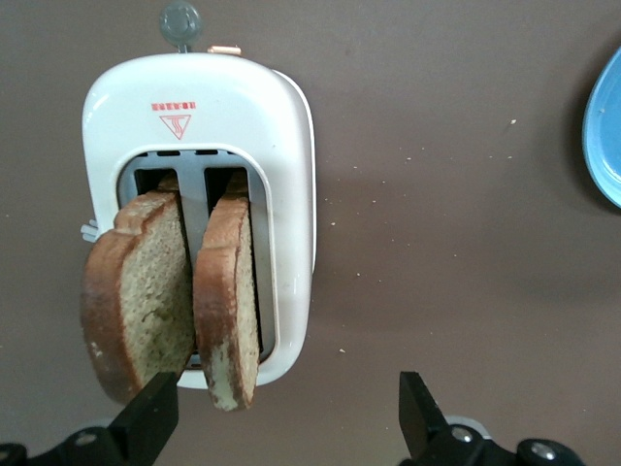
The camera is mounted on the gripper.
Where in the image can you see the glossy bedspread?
Not in frame.
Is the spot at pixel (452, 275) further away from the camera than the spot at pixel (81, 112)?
Yep.
